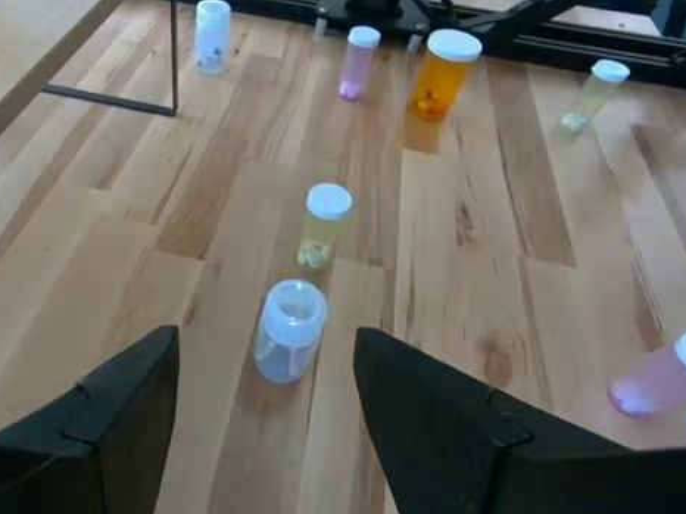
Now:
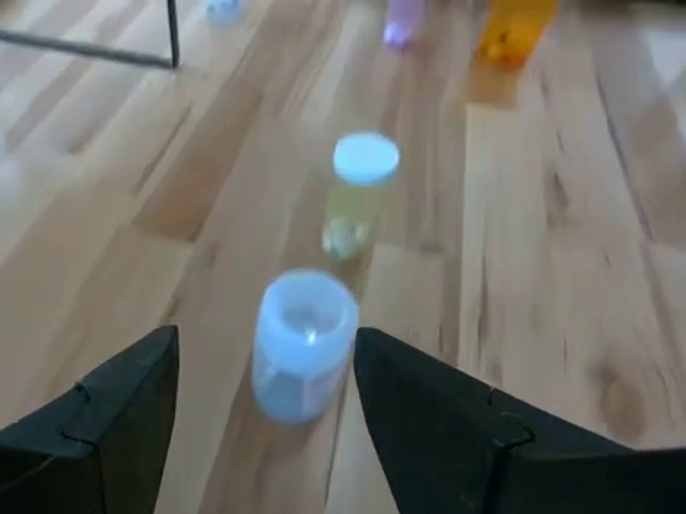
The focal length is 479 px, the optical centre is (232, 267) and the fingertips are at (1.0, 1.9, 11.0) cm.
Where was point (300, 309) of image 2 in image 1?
[289, 303]
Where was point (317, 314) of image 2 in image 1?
[300, 307]
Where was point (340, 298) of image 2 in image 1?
[316, 296]
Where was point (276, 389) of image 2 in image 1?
[272, 359]
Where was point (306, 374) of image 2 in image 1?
[292, 348]
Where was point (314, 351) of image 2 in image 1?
[298, 332]
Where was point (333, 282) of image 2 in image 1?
[310, 285]
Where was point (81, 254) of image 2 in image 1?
[118, 270]
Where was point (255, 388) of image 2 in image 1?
[256, 359]
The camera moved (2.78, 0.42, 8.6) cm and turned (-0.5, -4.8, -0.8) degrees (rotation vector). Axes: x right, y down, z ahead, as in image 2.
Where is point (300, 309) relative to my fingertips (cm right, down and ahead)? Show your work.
Match in image 1: (289, 303)
Lens distortion: small
Corrected for the turn = (289, 303) rotated by (0.5, 4.8, 0.8) degrees = (330, 300)
Parallax in x = 330 - 300 = 30 px
Pixels from centre = 330 - 232 = 98 px
Depth = (focal length · move right - pixels from centre · move ahead) / parallax = (479 · 2.78 - 98 · 8.6) / 30 = (1331.62 - 842.8) / 30 = 488.82 / 30 = 16.3 cm
Right of the camera = (x - centre x) · depth / focal length = (300 - 232) · 16.3 / 479 = 2.3 cm
Down from the camera = (y - centre y) · depth / focal length = (309 - 267) · 16.3 / 479 = 1.4 cm
From the fingertips = (right, down, depth) - fingertips = (2.3, 1.4, 16.3) - (1.0, 1.9, 11.0) = (1.3, -0.5, 5.3) cm
Would the fingertips close on that exact spot? no
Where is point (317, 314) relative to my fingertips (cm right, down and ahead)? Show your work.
Match in image 1: (300, 307)
Lens distortion: small
Corrected for the turn = (300, 307) rotated by (0.5, 4.8, 0.8) degrees = (341, 305)
Parallax in x = 341 - 317 = 24 px
Pixels from centre = 341 - 232 = 109 px
Depth = (focal length · move right - pixels from centre · move ahead) / parallax = (479 · 2.78 - 109 · 8.6) / 24 = (1331.62 - 937.4) / 24 = 394.22 / 24 = 16.4 cm
Right of the camera = (x - centre x) · depth / focal length = (317 - 232) · 16.4 / 479 = 2.9 cm
Down from the camera = (y - centre y) · depth / focal length = (314 - 267) · 16.4 / 479 = 1.6 cm
From the fingertips = (right, down, depth) - fingertips = (2.9, 1.6, 16.4) - (1.0, 1.9, 11.0) = (1.9, -0.3, 5.4) cm
Would the fingertips close on that exact spot? no
